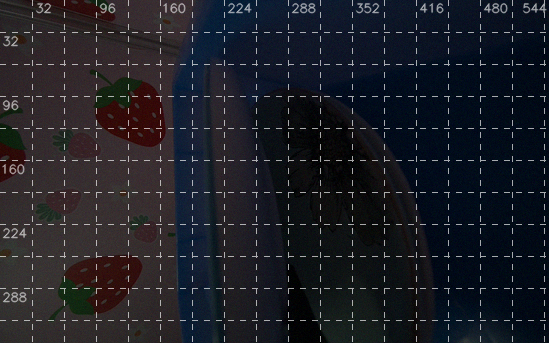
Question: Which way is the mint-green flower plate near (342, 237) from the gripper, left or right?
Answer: Right.

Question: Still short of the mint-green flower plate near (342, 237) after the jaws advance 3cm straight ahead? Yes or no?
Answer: No.

